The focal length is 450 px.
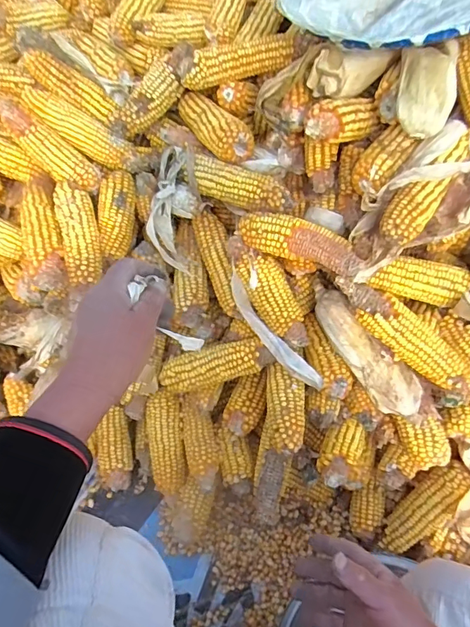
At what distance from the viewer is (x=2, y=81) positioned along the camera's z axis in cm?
67.0

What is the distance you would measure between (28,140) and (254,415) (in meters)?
0.495

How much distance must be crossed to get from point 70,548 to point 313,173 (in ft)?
1.624

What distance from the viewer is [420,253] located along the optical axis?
0.584 m

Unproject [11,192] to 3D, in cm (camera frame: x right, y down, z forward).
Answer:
(-32.7, -17.6, 66.1)

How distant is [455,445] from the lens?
62.7 cm

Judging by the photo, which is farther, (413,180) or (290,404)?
(290,404)

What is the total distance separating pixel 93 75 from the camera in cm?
67.1

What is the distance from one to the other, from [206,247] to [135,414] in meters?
0.274

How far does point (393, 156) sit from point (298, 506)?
19.91 inches

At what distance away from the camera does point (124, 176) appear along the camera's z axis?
63.4cm

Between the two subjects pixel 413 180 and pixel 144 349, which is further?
pixel 413 180

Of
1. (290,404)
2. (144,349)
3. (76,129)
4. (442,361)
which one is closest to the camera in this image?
(144,349)

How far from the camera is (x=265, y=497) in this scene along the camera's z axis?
24.25 inches

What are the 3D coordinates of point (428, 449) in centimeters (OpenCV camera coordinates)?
(24.1, 17.0, 56.3)

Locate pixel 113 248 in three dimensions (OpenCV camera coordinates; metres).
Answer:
(-0.165, -0.088, 0.613)

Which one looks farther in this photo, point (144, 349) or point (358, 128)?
point (358, 128)

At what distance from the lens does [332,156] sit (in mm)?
582

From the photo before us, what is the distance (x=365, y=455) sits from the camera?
0.634 metres

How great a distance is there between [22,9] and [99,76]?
0.214m

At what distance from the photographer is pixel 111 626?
273 mm

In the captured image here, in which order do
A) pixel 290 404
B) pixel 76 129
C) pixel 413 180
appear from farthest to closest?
pixel 76 129, pixel 290 404, pixel 413 180

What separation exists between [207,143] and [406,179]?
0.913ft
